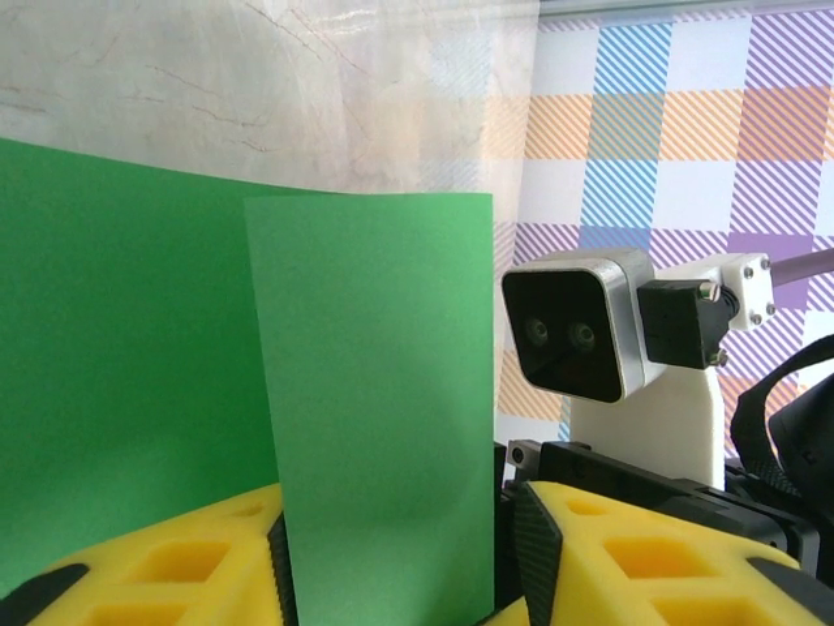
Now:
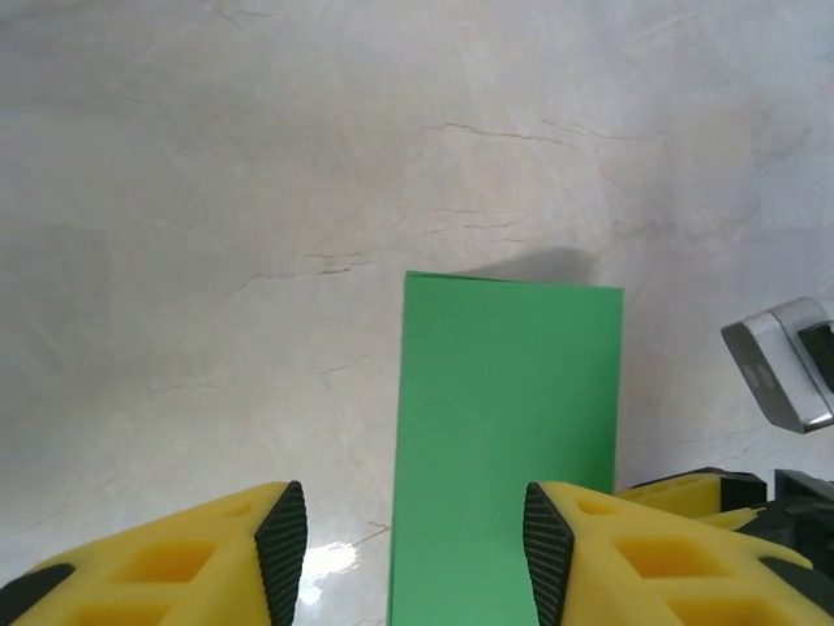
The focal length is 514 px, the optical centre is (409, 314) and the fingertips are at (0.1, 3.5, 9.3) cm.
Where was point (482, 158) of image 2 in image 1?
[222, 24]
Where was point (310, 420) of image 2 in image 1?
out of view
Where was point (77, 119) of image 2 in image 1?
out of view
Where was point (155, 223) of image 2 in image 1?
out of view
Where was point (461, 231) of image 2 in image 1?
[189, 113]
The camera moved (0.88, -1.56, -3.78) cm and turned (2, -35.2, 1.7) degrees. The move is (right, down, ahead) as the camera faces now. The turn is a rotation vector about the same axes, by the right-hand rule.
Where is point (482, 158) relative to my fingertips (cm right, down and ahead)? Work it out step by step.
In image 1: (222, 24)
Lens distortion: small
With the camera's turn undone = (222, 24) rotated by (-2, 35.2, -1.7) degrees = (541, 56)
Shift in y = 56 - 158 = -102 px
Pixels from centre = 56 - 314 = -258 px
Depth = (focal length × move down - pixels from centre × move ahead) / shift = (514 × (-1.56) - (-258) × (-3.78)) / (-102) = (-801.84 - 975.24) / (-102) = -1777.08 / (-102) = 17.4 cm
Right of the camera = (x - centre x) × depth / focal length = (482 - 409) × 17.4 / 514 = 2.5 cm
Down from the camera = (y - centre y) × depth / focal length = (158 - 314) × 17.4 / 514 = -5.3 cm
From the fingertips = (right, down, depth) - fingertips = (2.5, -5.3, 17.4) - (0.1, 3.5, 9.3) = (2.4, -8.8, 8.1) cm
If I closed now, would that point be between the fingertips? no
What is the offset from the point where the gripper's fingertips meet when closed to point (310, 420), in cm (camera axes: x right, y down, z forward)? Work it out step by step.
In image 1: out of view, so can't triangulate
Depth ≈ 14.0 cm
Right of the camera = (x - centre x) × depth / focal length = (310 - 409) × 14.0 / 514 = -2.7 cm
Down from the camera = (y - centre y) × depth / focal length = (420 - 314) × 14.0 / 514 = 2.9 cm
From the fingertips = (right, down, depth) - fingertips = (-2.7, 2.9, 14.0) - (0.1, 3.5, 9.3) = (-2.8, -0.6, 4.7) cm
If I closed now, would that point be between the fingertips? no
